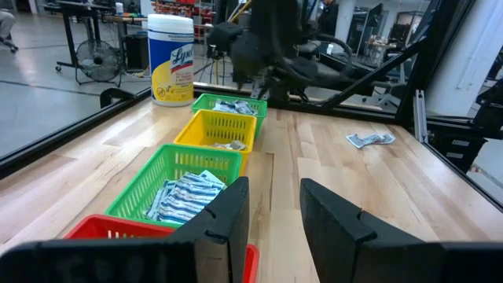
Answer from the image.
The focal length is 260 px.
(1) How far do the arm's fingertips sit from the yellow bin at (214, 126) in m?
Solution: about 0.416 metres
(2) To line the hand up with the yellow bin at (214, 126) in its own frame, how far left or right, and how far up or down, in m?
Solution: left 0.091 metres / down 0.087 metres
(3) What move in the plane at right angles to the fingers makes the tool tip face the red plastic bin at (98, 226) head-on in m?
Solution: left 0.151 metres / down 0.093 metres
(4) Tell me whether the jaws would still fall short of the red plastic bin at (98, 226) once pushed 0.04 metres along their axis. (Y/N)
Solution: Y
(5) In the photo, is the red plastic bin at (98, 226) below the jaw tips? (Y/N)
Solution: Y
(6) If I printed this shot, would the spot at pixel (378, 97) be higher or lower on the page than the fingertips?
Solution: higher
